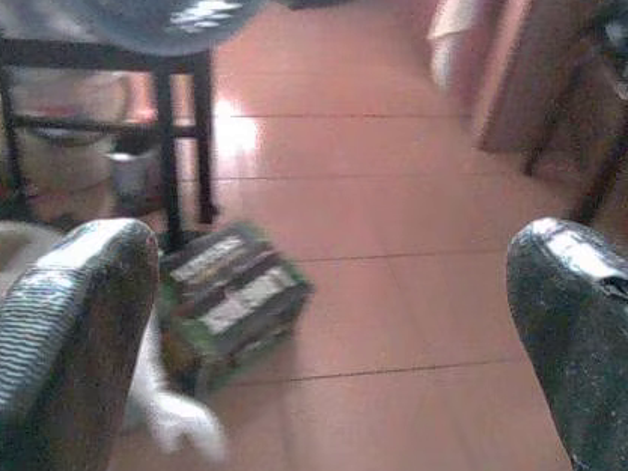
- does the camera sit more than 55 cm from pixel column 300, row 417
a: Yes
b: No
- a: Yes
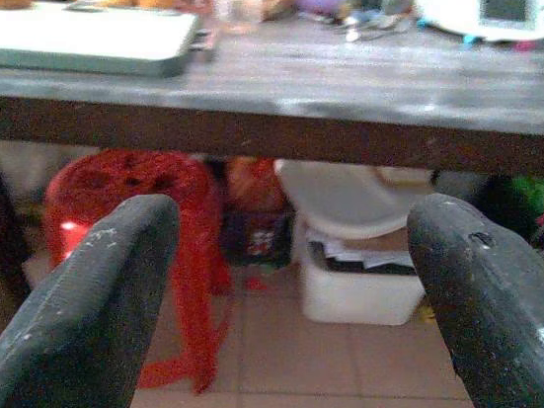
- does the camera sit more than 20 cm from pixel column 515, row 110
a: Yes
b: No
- a: Yes
